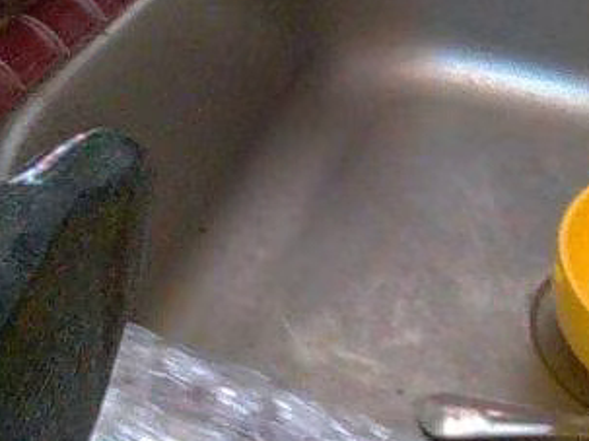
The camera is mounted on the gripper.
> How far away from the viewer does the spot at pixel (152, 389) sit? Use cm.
11.8 cm.
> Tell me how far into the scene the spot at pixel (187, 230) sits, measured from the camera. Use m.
0.333 m or so.
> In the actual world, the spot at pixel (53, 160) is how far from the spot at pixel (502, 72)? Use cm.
It's about 36.8 cm.
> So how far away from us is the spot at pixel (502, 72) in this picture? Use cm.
About 41.8 cm.
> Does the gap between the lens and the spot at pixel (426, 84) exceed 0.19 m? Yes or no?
yes
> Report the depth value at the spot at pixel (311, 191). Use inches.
Depth: 15.2 in.
